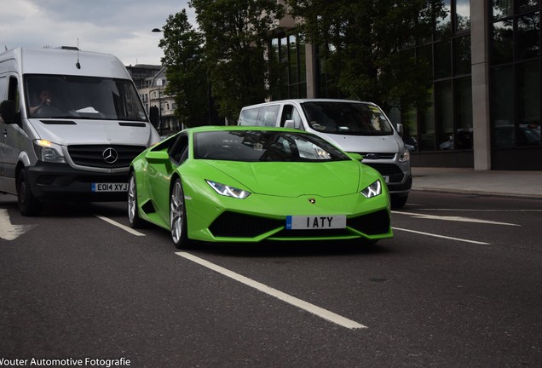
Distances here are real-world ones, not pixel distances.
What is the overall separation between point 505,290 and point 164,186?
4.25 m

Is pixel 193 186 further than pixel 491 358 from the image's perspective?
Yes

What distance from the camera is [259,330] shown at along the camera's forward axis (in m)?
4.75

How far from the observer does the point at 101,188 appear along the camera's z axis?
1243cm

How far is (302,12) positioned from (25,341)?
21.7m

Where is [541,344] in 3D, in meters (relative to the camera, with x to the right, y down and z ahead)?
(1.42, 0.84, 4.32)

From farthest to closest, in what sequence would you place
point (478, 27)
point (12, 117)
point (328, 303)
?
point (478, 27) > point (12, 117) > point (328, 303)

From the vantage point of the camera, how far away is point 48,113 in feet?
42.5

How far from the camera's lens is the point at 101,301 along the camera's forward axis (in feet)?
18.6

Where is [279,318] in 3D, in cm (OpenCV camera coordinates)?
(5, 82, 505)

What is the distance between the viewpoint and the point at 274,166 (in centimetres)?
823

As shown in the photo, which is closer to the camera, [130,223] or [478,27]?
[130,223]

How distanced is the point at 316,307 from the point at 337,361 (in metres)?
1.28

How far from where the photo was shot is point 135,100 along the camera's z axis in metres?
14.0

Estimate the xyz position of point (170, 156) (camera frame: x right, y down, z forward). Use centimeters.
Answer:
(-112, -31, 917)

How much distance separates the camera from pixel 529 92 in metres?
26.0

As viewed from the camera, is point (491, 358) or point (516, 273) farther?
point (516, 273)

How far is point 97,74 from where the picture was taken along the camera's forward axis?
13.9 metres

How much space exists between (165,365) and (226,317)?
111 centimetres

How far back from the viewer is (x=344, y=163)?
855cm

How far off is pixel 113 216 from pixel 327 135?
4.05m

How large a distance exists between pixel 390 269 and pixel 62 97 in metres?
8.06

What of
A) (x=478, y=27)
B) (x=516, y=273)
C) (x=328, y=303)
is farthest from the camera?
(x=478, y=27)
